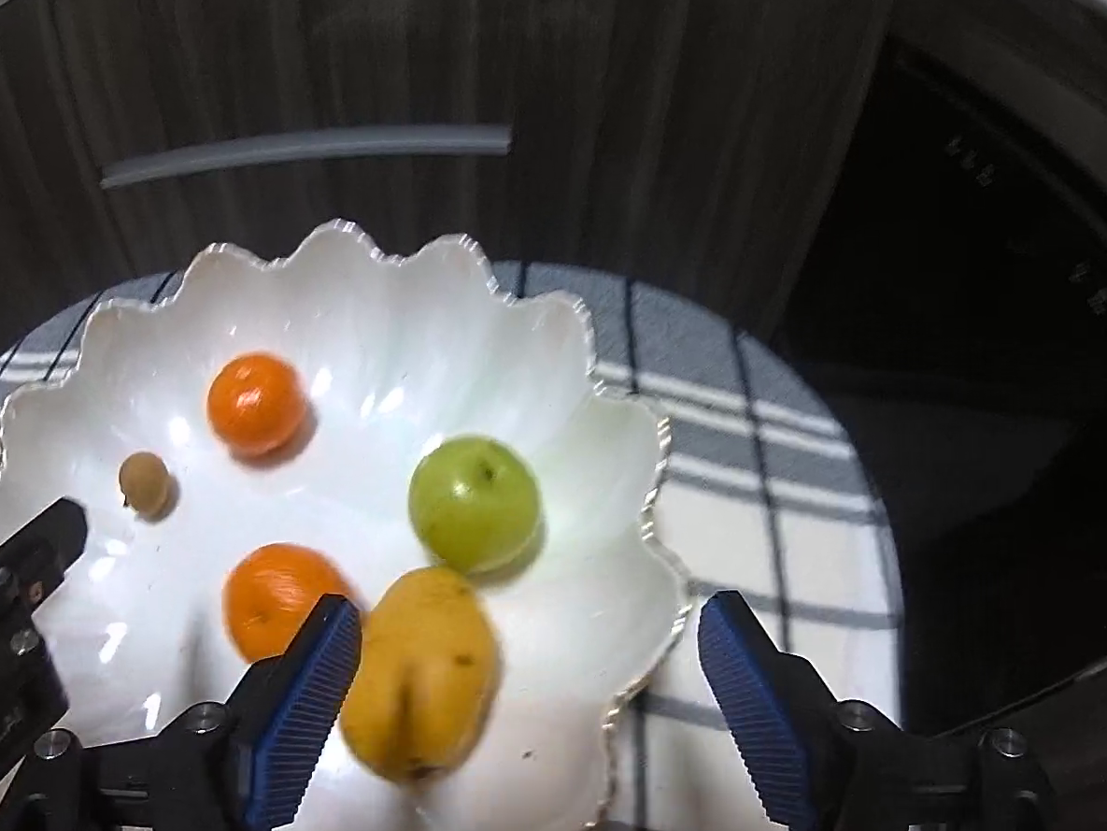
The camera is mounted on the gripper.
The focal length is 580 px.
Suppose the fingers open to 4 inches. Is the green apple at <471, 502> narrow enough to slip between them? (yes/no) Yes.
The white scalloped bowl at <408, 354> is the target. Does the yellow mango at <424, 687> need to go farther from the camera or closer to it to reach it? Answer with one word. farther
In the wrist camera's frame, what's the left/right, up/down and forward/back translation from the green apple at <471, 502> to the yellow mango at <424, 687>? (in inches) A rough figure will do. left 0; down 2; back 1
